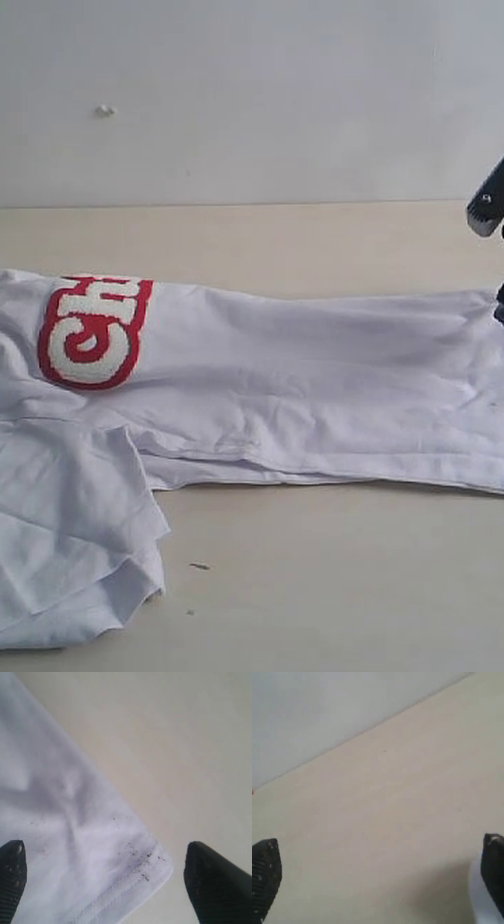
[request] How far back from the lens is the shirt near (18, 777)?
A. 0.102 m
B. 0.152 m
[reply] B
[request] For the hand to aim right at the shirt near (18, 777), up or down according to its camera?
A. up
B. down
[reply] A
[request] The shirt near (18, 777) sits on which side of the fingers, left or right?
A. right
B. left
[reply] B
